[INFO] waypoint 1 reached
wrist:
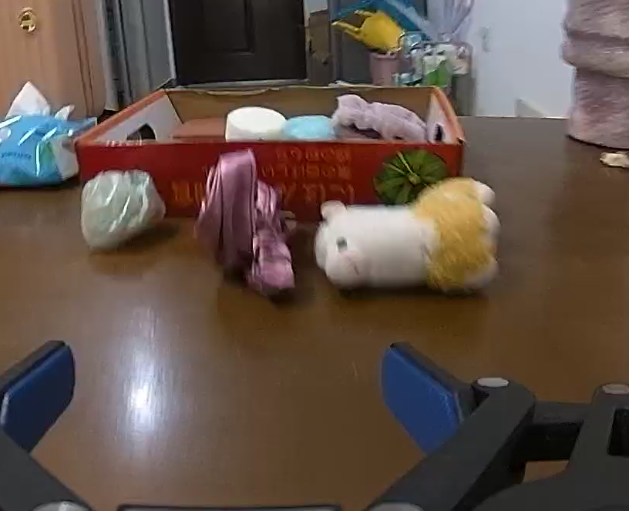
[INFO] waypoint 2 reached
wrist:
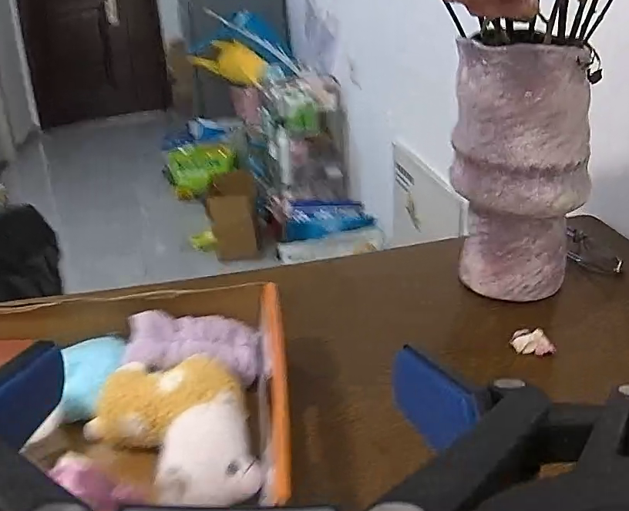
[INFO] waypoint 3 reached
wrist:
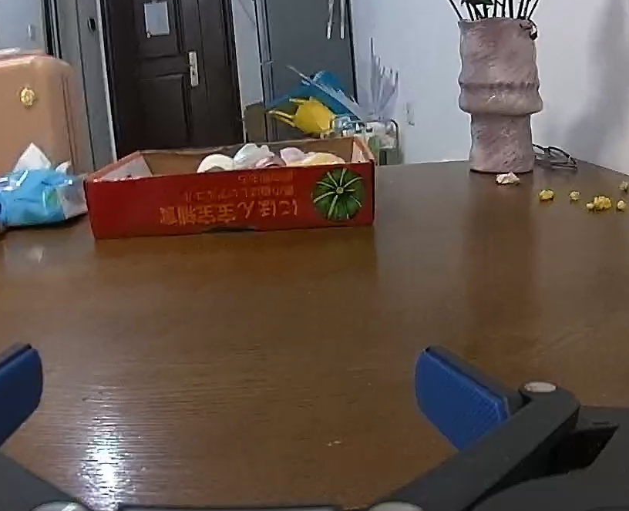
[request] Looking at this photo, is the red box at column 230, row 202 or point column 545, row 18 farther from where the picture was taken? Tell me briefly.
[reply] Point column 545, row 18, it's more distant.
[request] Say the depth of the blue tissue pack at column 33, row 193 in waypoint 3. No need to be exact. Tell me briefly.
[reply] About 27 inches.
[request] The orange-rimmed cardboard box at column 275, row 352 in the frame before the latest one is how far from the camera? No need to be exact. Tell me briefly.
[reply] I'd estimate 15 inches.
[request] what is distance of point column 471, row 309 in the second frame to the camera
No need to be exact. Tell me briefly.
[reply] The depth is 21 inches.
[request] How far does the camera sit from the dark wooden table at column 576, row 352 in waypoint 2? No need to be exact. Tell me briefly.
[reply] About 18 inches.
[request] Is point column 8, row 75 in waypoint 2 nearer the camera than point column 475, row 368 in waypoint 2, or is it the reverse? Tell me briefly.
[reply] Going with point column 475, row 368 in waypoint 2.
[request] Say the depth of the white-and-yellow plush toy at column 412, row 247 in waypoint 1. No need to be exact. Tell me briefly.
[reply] Maybe 14 inches.
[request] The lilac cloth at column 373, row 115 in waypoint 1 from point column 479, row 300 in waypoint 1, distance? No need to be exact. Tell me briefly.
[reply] Approximately 11 inches.
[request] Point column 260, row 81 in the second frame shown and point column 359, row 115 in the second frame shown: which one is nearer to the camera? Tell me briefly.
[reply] Point column 359, row 115 in the second frame shown sits closer.
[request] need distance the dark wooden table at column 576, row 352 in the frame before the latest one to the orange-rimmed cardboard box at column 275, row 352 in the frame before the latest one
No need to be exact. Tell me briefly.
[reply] Looks like 10 inches.
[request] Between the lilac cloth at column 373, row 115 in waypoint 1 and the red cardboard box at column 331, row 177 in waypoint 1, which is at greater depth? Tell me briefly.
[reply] My answer is the lilac cloth.
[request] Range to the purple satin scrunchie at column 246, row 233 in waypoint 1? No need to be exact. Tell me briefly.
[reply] Somewhere near 14 inches.
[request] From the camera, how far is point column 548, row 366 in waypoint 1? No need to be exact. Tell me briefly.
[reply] Close to 12 inches.
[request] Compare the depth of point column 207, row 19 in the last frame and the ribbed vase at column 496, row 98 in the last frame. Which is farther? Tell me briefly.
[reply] It's point column 207, row 19 in the last frame.
